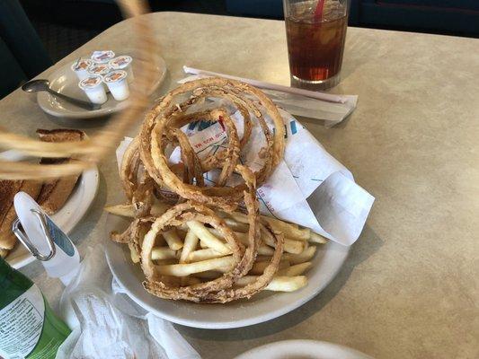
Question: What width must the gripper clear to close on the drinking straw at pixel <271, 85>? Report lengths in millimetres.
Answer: around 6 mm

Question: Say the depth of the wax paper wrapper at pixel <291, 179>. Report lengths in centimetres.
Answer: around 63.1 cm

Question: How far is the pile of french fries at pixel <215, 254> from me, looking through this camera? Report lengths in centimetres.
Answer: around 58.0 cm

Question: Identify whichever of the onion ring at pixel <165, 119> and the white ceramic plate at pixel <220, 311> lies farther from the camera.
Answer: the onion ring

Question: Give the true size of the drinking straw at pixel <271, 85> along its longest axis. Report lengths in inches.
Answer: around 7.8 in

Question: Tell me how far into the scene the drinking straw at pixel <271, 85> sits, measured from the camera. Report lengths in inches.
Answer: around 32.3 in

